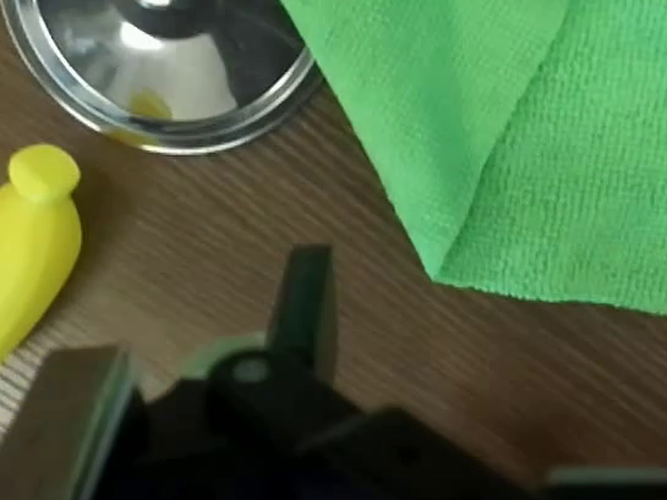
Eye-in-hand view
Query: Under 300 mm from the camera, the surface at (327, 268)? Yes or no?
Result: yes
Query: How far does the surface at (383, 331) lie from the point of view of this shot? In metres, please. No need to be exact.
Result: The depth is 0.26 m.
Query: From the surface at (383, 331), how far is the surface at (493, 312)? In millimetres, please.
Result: Straight line: 32 mm.
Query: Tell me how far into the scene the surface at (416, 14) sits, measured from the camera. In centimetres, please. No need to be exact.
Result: 23 cm from the camera.
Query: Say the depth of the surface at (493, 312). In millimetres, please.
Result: Depth: 252 mm.
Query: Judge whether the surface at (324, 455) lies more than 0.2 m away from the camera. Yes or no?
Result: no
